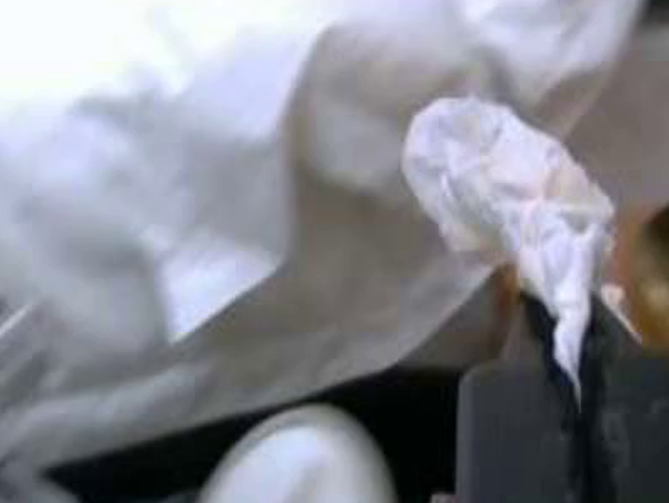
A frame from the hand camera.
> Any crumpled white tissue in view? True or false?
True
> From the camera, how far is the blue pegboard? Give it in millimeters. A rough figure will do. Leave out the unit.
Not in view
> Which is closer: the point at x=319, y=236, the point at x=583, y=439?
point at x=583, y=439
